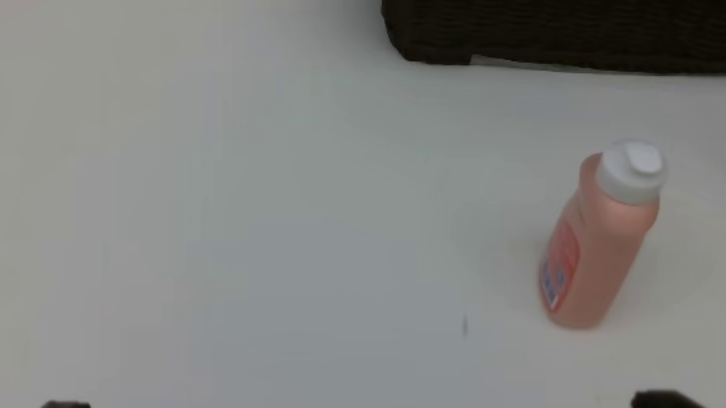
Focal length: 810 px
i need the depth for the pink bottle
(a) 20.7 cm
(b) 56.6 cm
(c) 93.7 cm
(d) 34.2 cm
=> (d)
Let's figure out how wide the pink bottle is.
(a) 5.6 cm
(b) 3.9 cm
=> (b)
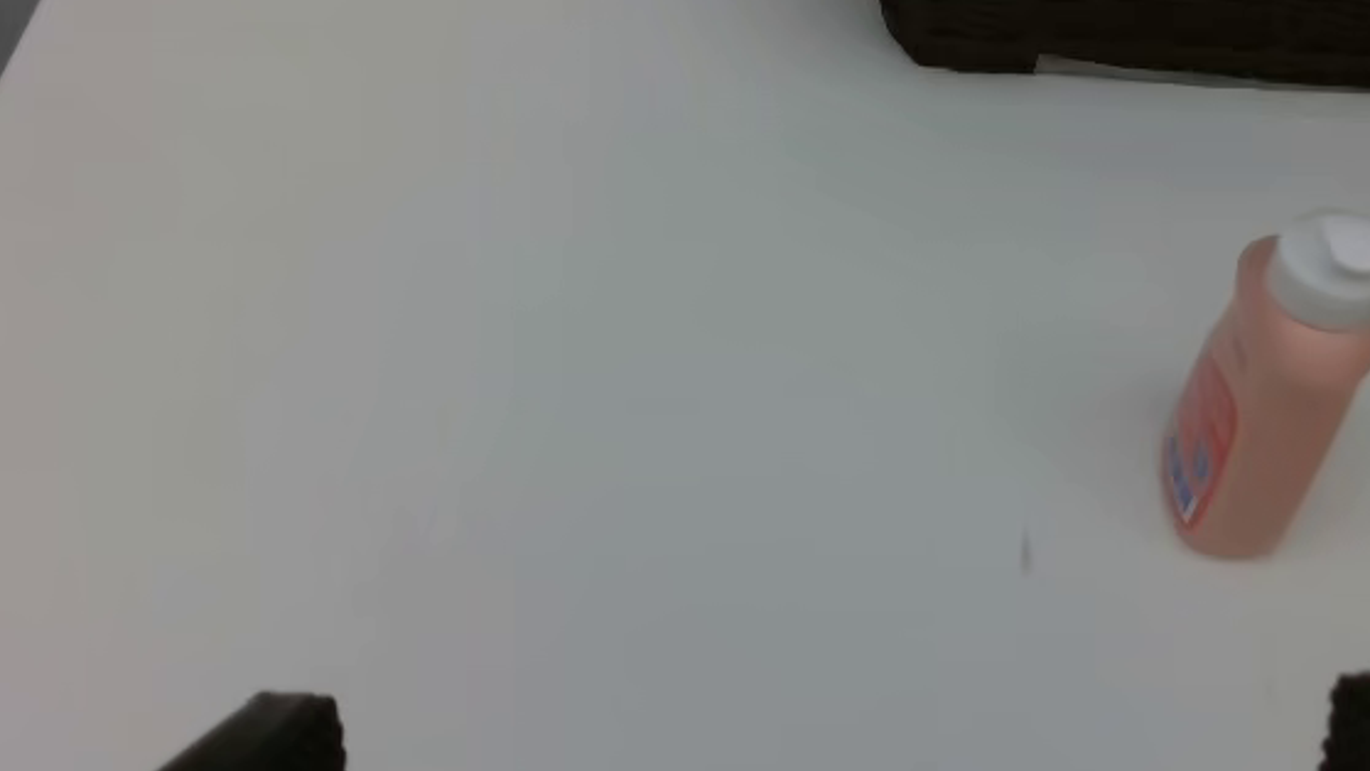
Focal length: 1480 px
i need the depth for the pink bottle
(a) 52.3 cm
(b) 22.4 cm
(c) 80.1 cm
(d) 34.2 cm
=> (d)
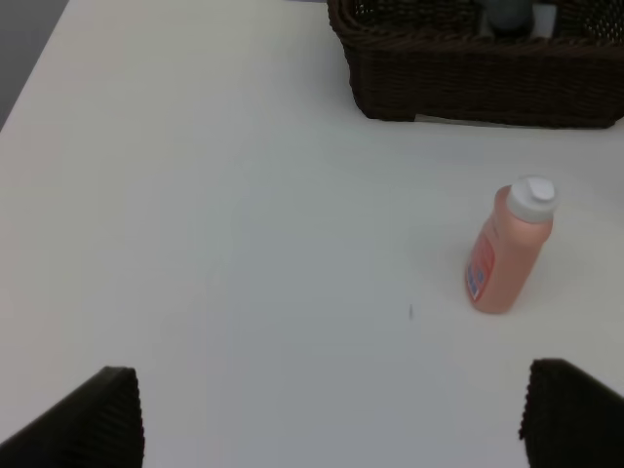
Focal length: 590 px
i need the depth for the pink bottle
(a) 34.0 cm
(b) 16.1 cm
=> (a)
